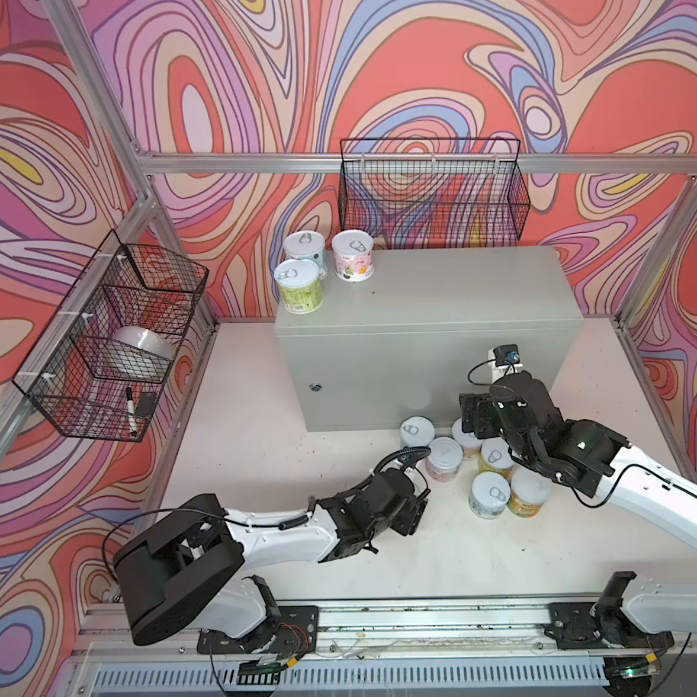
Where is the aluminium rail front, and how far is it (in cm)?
(382, 631), 76.2 cm
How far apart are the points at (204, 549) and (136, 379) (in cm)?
42.0
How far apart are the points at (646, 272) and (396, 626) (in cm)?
103.6
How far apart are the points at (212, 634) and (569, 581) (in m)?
0.645
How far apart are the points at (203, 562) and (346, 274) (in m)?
0.523
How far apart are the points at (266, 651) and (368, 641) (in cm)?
17.0
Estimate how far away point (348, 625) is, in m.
0.764
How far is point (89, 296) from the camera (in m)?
0.738
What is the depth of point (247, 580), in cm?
64.5
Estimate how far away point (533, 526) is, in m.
0.874
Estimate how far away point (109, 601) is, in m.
0.819
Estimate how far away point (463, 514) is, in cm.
88.5
